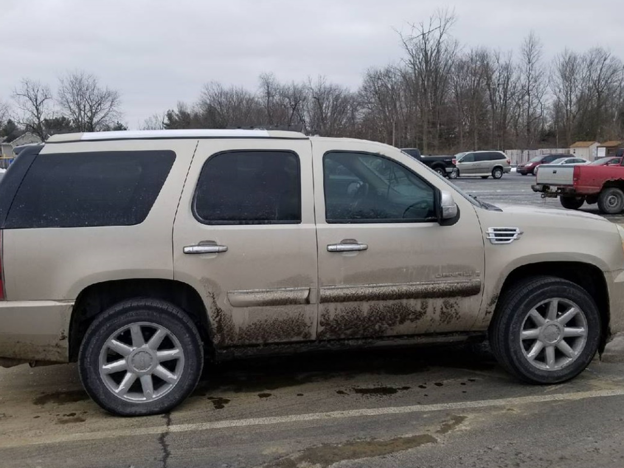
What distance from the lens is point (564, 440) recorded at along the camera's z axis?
374 centimetres

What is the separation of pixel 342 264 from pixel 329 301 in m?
0.27

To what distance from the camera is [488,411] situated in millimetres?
4205

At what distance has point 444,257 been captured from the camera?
4.37 m

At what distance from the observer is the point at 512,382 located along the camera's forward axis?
4.75m

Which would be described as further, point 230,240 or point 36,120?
point 36,120

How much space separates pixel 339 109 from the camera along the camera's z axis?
62594 mm

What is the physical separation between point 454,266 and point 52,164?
9.21 feet

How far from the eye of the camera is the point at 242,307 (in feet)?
13.6

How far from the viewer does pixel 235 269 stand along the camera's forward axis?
4.09 metres

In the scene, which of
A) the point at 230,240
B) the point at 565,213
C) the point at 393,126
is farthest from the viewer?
the point at 393,126

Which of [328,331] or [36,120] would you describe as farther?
[36,120]

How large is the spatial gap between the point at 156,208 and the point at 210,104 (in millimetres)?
58518

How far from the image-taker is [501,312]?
456 cm

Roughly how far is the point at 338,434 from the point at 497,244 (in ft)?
5.75

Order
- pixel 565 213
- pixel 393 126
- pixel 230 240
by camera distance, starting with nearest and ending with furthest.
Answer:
pixel 230 240 → pixel 565 213 → pixel 393 126

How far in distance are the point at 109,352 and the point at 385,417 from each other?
73.5 inches

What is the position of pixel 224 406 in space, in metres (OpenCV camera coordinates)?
(-0.61, 1.21, 4.33)

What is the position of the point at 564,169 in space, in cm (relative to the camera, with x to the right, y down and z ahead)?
(707, -179, 1770)

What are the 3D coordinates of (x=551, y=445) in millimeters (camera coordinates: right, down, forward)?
(1415, 1250, 3688)

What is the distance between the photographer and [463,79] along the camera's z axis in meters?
79.4

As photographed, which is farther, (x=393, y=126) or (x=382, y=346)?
(x=393, y=126)

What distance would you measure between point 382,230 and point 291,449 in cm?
158
